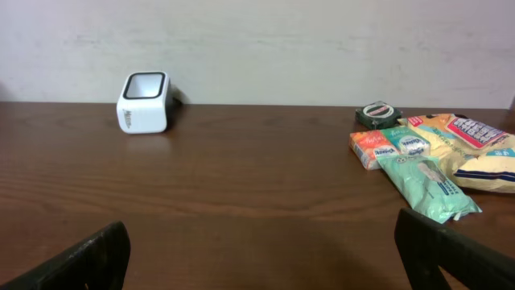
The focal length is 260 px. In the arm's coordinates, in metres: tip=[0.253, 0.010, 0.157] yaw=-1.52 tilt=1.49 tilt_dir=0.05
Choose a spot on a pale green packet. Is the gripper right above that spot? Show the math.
Pale green packet: pixel (435, 197)
Spot straight below the gripper: below the picture
Offset right in the picture ≈ 0.209 m
Offset up in the picture ≈ 0.170 m
Picture right, in the arm's axes = (cos(yaw), sin(yaw)) = (cos(-1.52), sin(-1.52)) = (0.051, -0.999)
Picture up, in the arm's axes = (-sin(yaw), cos(yaw)) = (0.999, 0.051)
Move = offset right × picture right + offset up × picture up = 0.209 × (0.051, -0.999) + 0.170 × (0.999, 0.051) = (0.180, -0.200) m
New position = tip + move = (0.253, 0.010) + (0.180, -0.200) = (0.433, -0.190) m
Distance to move = √(0.180² + (-0.200)²) = 0.269 m
Lined up (within 0.02 m)? 0.269 ≥ 0.02, so no
